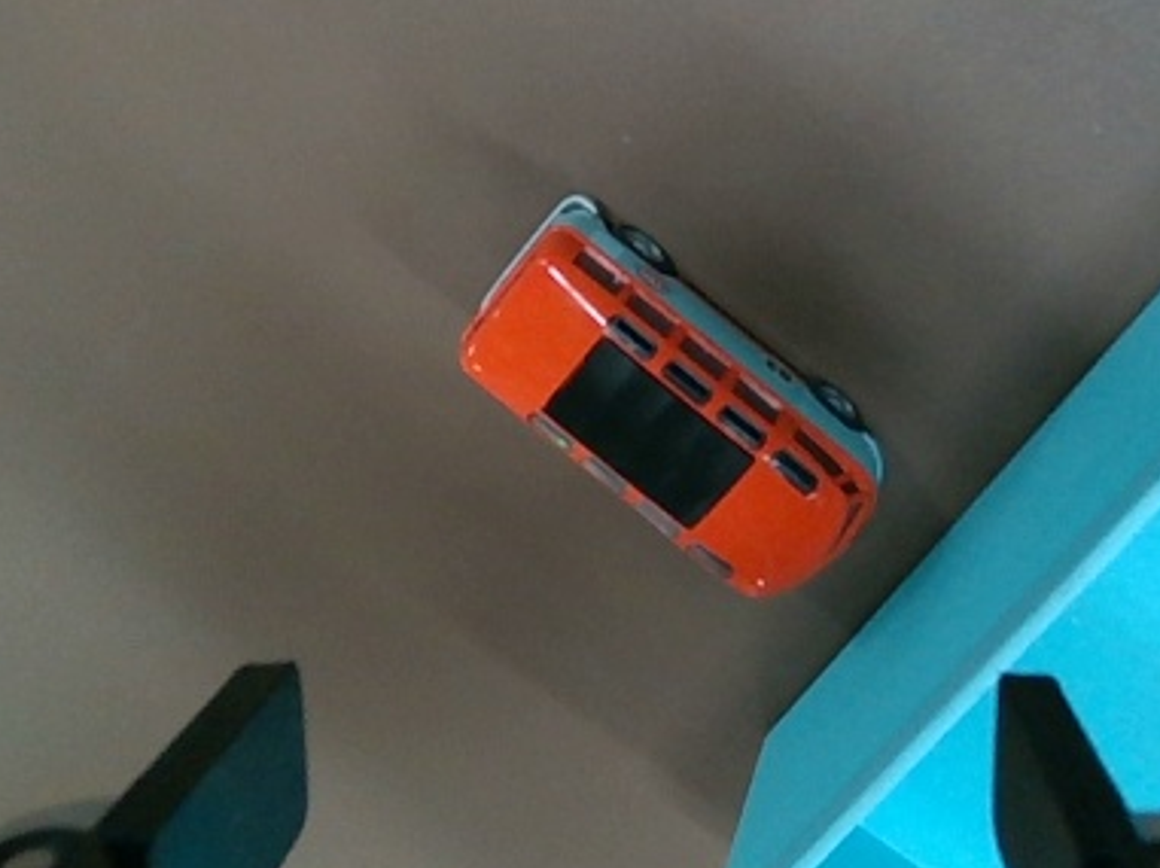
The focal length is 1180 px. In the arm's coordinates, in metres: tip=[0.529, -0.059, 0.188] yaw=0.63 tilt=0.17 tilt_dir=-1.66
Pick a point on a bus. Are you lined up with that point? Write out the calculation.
Bus: at (674, 403)
Going straight down, the gripper lands at: (763, 334)
Offset right in the image ~ -0.019 m
Offset up in the image ~ -0.008 m
Image right, in the arm's axes = (cos(yaw), sin(yaw)) = (cos(0.63), sin(0.63)) = (0.808, 0.589)
Image up, in the arm's axes = (-sin(yaw), cos(yaw)) = (-0.589, 0.808)
Move = offset right * image right + offset up * image up = -0.019 * (0.808, 0.589) + (-0.008) * (-0.589, 0.808) = (-0.011, -0.018) m
Goal = tip + move = (0.529, -0.059) + (-0.011, -0.018) = (0.518, -0.077) m
Distance to move = sqrt((-0.011)**2 + (-0.018)**2) = 0.021 m
Lined up (within 0.02 m)? 0.021 >= 0.02, so no
